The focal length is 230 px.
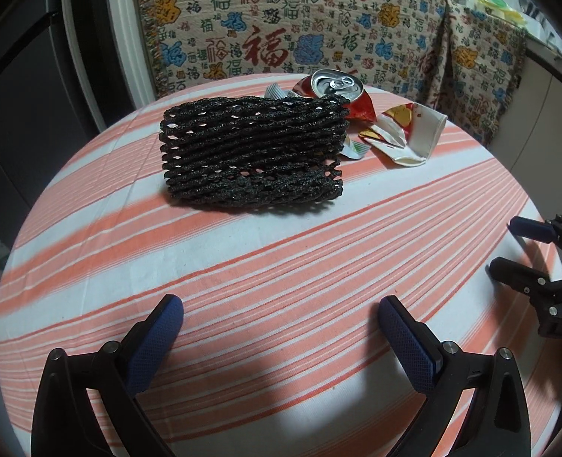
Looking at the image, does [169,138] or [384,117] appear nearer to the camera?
[169,138]

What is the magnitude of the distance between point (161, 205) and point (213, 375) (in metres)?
0.130

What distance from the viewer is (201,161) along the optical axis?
0.147 meters

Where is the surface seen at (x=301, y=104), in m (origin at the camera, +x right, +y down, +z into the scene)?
(0.013, -0.078, 0.131)

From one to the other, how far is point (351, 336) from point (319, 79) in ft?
0.724

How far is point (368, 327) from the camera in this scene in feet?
0.368

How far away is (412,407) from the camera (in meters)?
0.081

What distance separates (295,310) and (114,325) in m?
0.112

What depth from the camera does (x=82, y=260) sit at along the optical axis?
13.2 centimetres

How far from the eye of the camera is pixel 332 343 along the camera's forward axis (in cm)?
10.7

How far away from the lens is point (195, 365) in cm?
9.8

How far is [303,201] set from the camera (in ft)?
0.506

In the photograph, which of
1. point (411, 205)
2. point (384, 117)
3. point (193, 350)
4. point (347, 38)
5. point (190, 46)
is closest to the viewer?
point (193, 350)

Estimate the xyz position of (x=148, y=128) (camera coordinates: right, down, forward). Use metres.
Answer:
(-0.176, -0.134, 0.253)

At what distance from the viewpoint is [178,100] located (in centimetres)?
30.3

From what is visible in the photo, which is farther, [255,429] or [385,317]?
[385,317]

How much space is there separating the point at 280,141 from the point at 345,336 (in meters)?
0.121
